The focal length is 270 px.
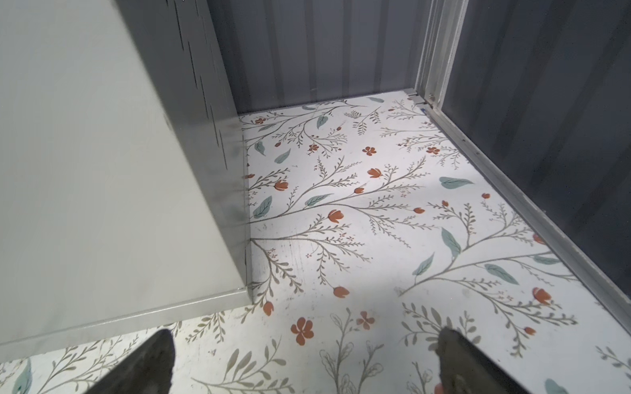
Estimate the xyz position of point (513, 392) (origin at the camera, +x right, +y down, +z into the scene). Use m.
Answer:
(0.047, 0.043, 0.066)

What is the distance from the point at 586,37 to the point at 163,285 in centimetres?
39.0

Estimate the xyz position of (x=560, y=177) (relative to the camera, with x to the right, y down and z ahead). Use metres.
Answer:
(0.250, -0.019, 0.281)

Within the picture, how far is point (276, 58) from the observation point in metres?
0.412

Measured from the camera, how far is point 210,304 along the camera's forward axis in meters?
0.200

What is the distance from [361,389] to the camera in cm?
16.9

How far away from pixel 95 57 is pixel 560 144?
37.2cm

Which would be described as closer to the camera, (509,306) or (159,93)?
(159,93)

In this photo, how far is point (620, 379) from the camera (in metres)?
0.166

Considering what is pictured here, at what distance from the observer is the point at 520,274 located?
0.213 m

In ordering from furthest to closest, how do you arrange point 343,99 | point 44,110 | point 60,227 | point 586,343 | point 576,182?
point 343,99 > point 576,182 > point 586,343 > point 60,227 > point 44,110

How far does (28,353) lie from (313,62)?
438 millimetres

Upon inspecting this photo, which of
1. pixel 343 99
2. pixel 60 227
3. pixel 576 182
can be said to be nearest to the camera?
pixel 60 227

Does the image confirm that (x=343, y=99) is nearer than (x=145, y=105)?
No

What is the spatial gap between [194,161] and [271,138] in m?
0.248

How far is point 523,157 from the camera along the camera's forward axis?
32.2cm

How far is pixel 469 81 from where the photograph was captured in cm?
39.6

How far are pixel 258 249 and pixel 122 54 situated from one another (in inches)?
7.09

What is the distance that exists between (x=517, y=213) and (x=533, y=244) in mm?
32

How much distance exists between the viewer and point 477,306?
0.650ft

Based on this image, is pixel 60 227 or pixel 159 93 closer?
pixel 159 93

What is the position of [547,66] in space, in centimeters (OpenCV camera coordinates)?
(23.5, -12.4, 27.6)

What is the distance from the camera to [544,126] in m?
0.291
